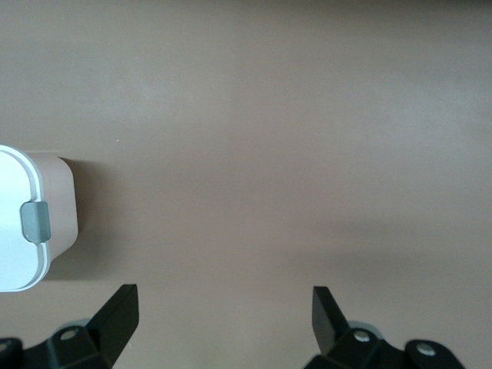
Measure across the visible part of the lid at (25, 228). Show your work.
Physical size ≈ 22.0 cm
Endpoints: (25, 154), (25, 289)
Size in the image = 289 - 154 = 135 px
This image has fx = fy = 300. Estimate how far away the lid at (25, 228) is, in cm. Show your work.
Depth = focal length × physical size / size in the image = 300 × 22.0 / 135 = 48.9 cm
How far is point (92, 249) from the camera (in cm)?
62.6
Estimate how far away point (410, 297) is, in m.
0.637
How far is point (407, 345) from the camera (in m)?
0.105
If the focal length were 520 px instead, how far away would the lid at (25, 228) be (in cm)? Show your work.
Depth = focal length × physical size / size in the image = 520 × 22.0 / 135 = 84.7 cm
